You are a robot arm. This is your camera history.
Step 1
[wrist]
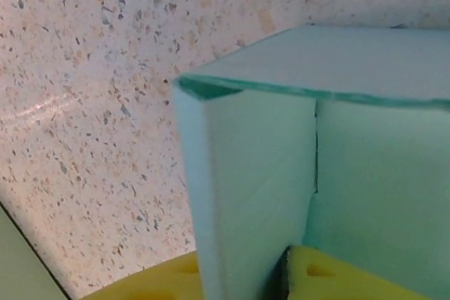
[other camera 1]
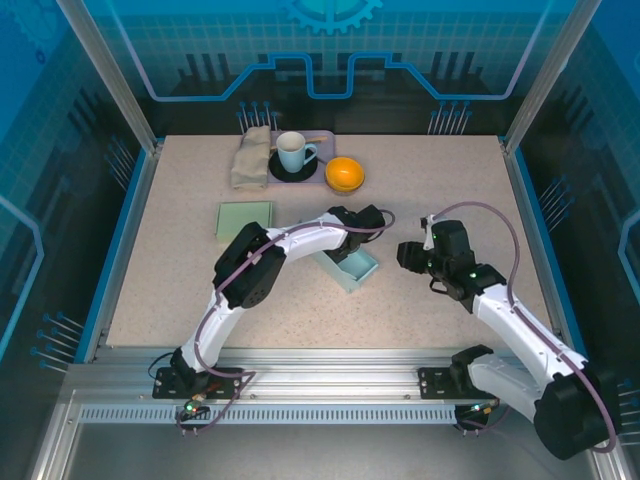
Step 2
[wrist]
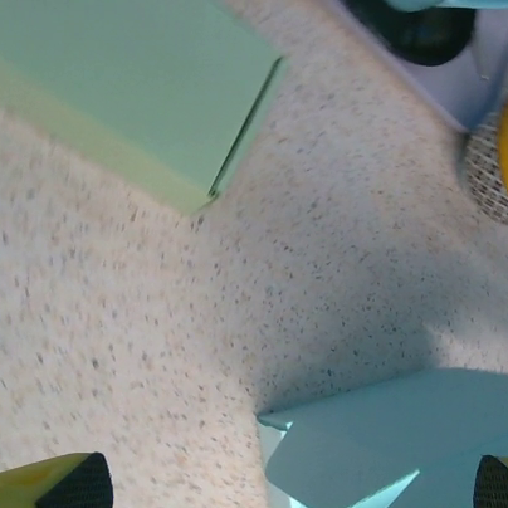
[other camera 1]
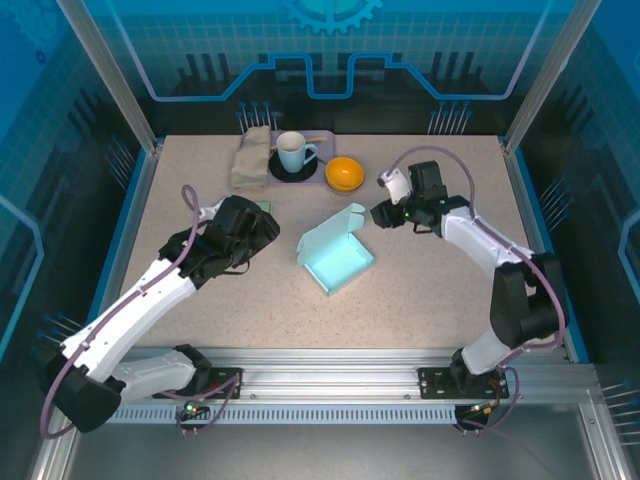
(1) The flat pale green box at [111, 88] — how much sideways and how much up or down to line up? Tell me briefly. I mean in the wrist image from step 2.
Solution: Jog 3.6 inches to the left and 2.2 inches up.
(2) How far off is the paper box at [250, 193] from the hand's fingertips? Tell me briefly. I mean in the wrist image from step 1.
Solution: The gap is 1.4 inches.
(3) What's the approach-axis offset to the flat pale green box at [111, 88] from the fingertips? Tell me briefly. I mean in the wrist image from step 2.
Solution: 7.7 inches ahead.
